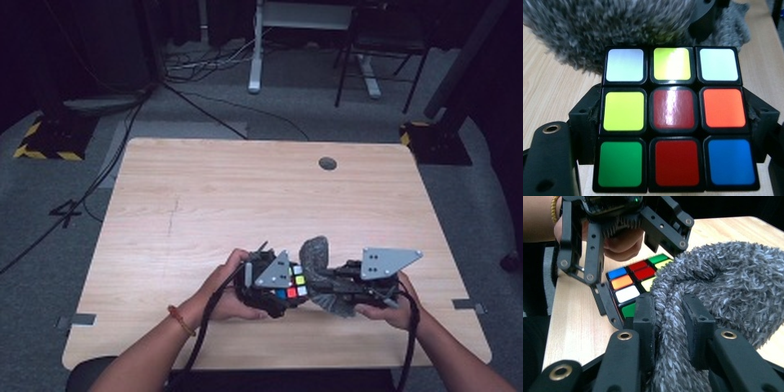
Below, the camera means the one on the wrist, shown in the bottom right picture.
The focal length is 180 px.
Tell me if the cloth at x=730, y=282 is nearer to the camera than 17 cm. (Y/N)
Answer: Y
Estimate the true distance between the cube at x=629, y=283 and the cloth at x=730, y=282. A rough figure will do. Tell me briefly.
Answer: About 7 cm apart.
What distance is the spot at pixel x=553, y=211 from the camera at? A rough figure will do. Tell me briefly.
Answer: Approximately 24 cm.
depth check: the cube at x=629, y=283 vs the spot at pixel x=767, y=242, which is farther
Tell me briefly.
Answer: The spot at pixel x=767, y=242, I'd say.
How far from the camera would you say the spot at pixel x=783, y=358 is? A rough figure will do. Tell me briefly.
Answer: About 22 cm.
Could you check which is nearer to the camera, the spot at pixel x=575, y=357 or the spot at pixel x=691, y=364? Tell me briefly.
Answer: The spot at pixel x=691, y=364 sits closer.
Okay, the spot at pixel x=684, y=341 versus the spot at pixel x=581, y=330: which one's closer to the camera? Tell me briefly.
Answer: That would be the spot at pixel x=684, y=341.
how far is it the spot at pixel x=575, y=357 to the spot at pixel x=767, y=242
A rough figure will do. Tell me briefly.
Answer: Approximately 51 cm.
